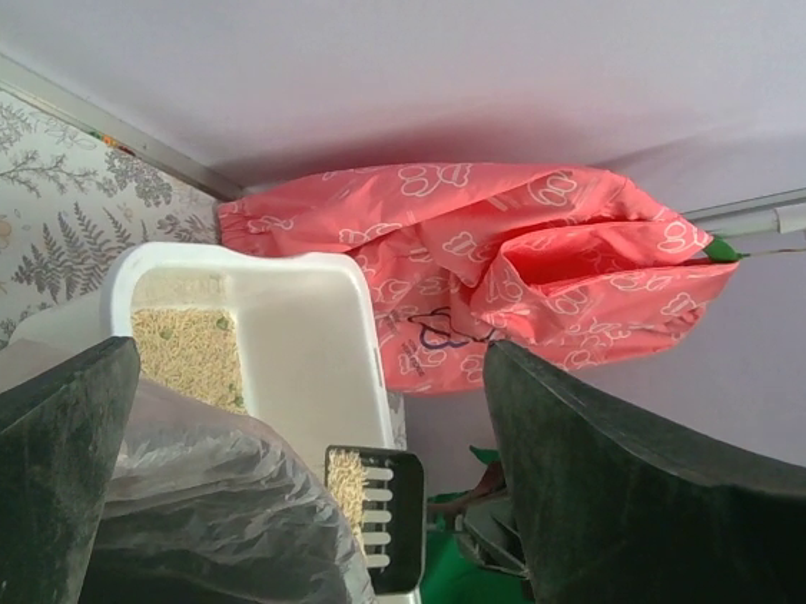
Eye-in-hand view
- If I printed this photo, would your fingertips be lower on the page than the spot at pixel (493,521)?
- Nope.
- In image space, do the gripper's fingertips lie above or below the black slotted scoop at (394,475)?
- Above.
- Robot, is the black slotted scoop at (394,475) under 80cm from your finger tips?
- Yep.
